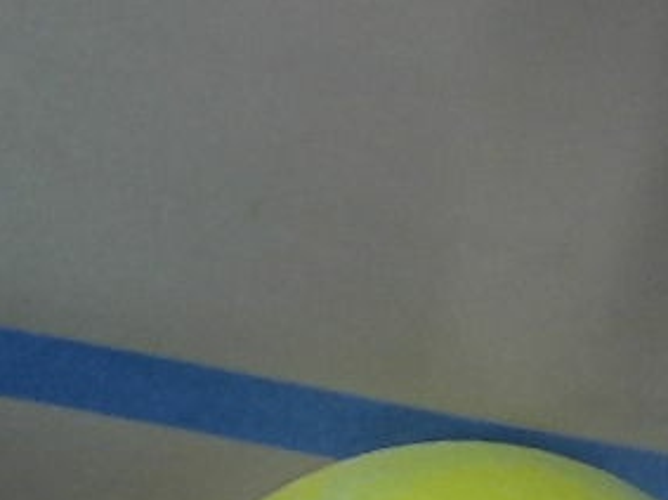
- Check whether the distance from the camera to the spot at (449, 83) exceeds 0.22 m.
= no
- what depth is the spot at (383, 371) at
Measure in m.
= 0.154
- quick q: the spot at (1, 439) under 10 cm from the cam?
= no
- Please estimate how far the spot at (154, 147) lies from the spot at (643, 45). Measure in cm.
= 6.8
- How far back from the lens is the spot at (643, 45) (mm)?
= 151
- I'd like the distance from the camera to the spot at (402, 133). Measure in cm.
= 15.0
